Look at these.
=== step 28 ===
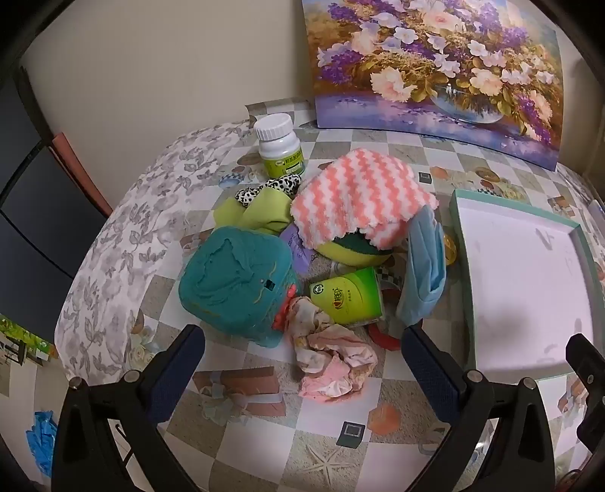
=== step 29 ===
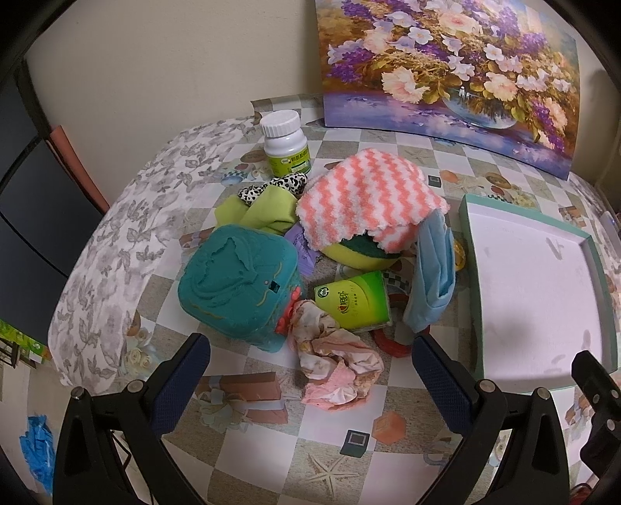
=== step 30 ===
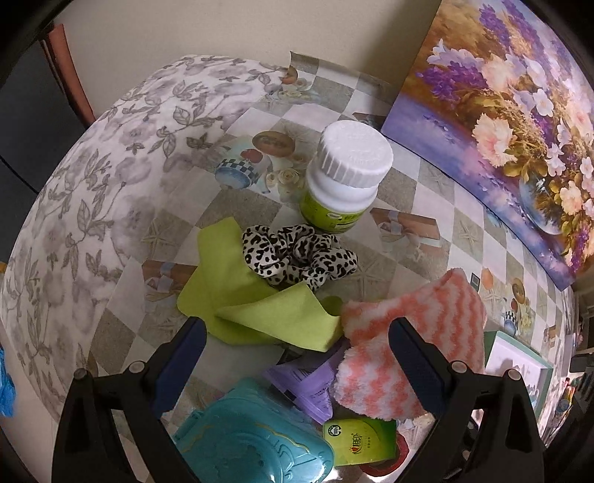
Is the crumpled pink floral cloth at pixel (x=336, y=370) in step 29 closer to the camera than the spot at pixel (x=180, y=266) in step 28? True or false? true
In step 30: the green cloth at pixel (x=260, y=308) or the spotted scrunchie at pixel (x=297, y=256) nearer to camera the green cloth
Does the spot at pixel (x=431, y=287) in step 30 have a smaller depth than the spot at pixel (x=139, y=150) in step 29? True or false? true
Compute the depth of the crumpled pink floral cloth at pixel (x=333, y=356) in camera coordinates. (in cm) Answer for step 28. 15.6cm
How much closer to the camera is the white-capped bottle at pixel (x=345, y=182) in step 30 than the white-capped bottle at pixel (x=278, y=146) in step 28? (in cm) 13.5cm
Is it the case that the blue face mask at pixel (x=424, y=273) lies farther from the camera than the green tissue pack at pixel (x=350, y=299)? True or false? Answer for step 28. false
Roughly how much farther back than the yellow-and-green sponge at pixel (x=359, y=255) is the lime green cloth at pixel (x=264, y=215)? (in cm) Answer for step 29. 3.4cm
